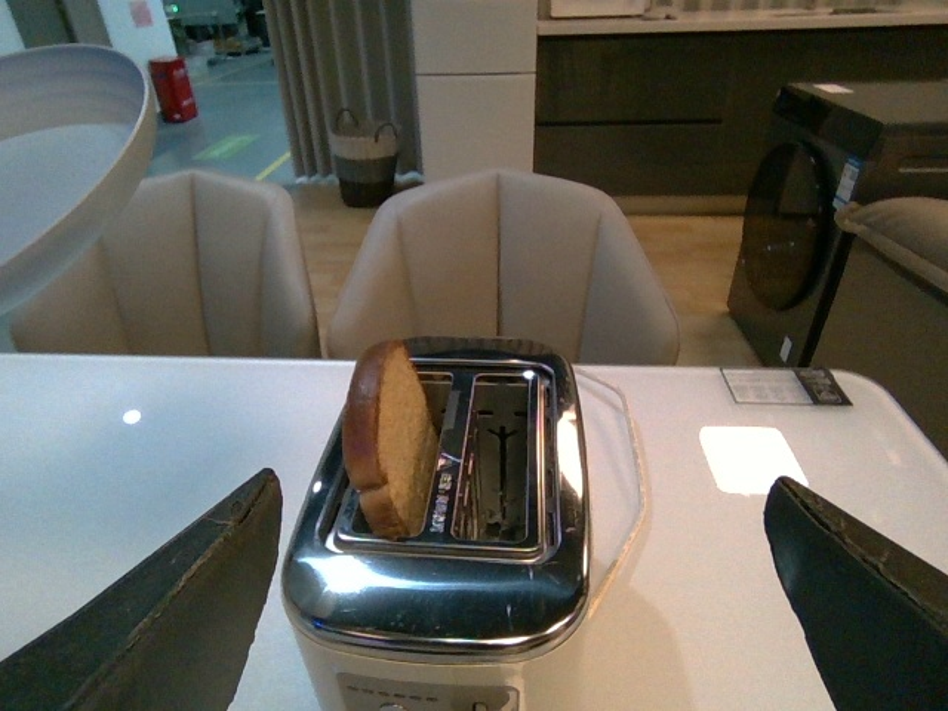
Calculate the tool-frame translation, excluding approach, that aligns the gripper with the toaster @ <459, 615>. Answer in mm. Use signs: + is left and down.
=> [+14, +158]
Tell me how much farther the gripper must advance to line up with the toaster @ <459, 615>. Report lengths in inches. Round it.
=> 4
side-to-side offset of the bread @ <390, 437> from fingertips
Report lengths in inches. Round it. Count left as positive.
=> +2
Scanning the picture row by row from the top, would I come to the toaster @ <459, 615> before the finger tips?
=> no
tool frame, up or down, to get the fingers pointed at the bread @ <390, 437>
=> down
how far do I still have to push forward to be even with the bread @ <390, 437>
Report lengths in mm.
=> 177
